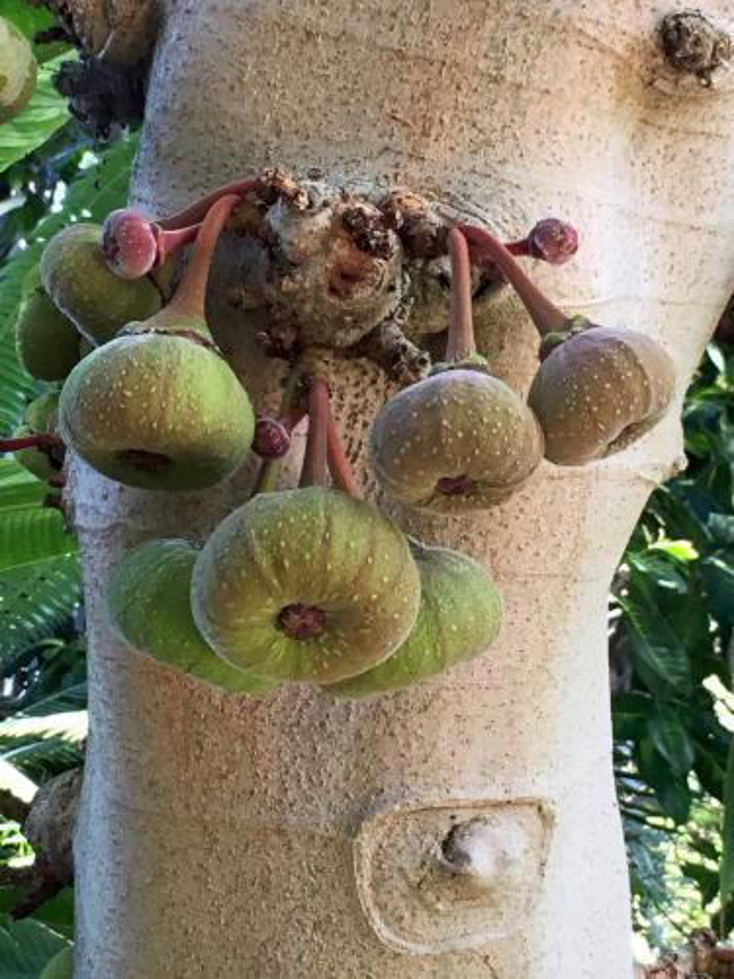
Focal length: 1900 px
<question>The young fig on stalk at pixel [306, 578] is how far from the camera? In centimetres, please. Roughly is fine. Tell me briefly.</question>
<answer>43 cm, roughly.</answer>
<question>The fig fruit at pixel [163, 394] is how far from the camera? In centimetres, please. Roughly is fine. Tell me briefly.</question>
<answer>44 cm, roughly.</answer>
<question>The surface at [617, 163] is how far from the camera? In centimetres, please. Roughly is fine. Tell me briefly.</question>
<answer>54 cm, roughly.</answer>
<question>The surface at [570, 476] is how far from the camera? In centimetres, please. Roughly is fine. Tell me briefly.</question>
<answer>53 cm, roughly.</answer>
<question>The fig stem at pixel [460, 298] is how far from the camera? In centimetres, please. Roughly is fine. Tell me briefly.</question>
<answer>46 cm, roughly.</answer>
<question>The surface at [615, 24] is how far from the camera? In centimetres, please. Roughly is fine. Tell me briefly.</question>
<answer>53 cm, roughly.</answer>
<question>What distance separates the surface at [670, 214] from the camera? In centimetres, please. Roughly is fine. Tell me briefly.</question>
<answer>56 cm, roughly.</answer>
